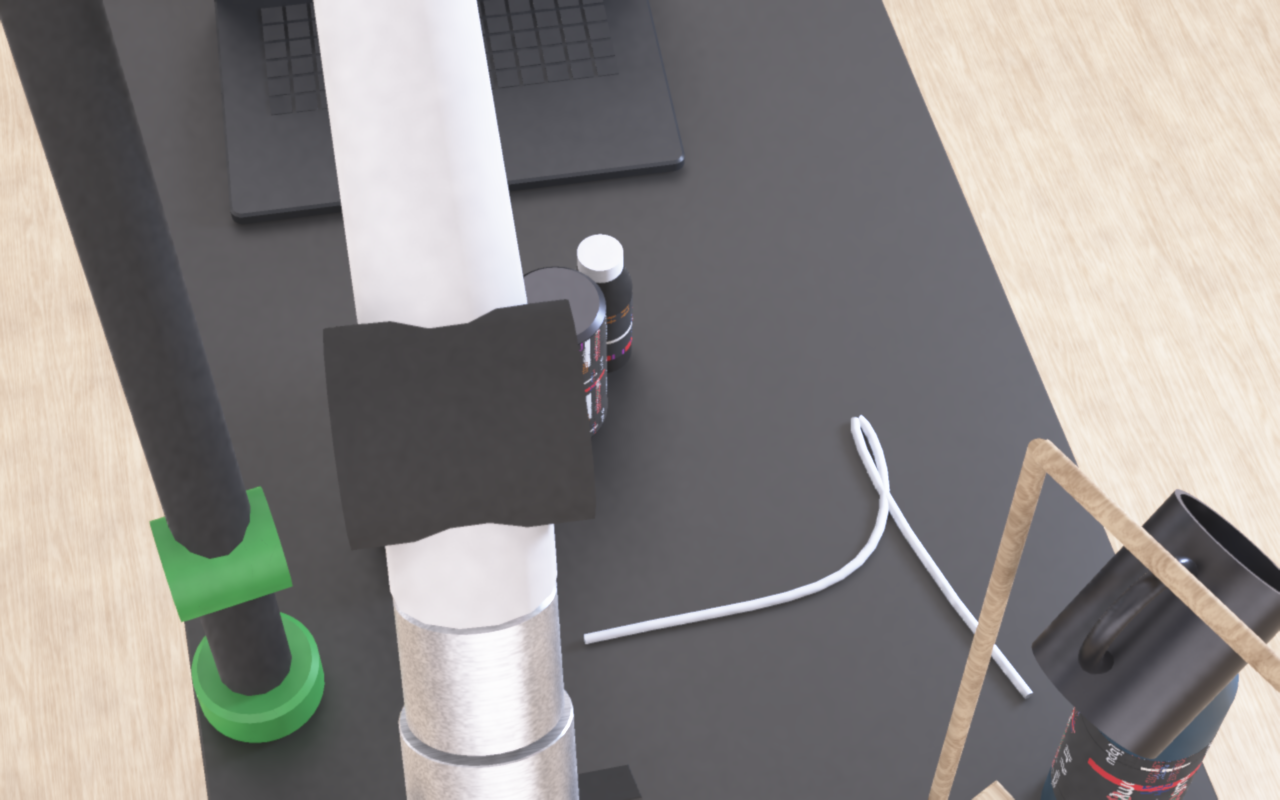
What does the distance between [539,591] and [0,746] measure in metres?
1.686

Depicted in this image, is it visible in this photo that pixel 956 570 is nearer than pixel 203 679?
No

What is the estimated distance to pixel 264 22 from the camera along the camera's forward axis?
164.8 centimetres

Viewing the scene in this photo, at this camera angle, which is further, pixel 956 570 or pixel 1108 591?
pixel 956 570

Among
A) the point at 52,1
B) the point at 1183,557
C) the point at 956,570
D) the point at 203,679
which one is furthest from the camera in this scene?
the point at 956,570

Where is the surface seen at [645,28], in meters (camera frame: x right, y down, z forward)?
(0.004, -0.286, 1.648)

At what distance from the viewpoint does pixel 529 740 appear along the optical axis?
831 millimetres

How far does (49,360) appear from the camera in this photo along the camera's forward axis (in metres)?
2.623

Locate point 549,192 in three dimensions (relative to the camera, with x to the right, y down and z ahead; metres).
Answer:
(-0.066, -0.152, 1.570)

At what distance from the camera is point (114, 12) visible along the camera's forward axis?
5.483 ft

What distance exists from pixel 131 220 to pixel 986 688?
621 mm

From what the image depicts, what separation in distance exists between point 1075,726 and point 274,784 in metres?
0.481

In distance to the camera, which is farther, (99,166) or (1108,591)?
(99,166)

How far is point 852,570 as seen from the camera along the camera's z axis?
54.55 inches

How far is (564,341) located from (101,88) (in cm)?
32.7

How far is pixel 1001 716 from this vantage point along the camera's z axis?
1332 mm

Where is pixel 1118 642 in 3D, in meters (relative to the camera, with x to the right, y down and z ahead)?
(0.200, 0.102, 0.896)

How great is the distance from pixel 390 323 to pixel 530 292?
58.6 centimetres

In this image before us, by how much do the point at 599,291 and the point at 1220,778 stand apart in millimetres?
1250

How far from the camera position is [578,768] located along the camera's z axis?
1.310 metres

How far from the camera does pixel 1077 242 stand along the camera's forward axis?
2.737 meters

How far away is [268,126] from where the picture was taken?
1589 millimetres

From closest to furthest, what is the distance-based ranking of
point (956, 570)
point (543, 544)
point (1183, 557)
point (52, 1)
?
point (543, 544) < point (1183, 557) < point (52, 1) < point (956, 570)
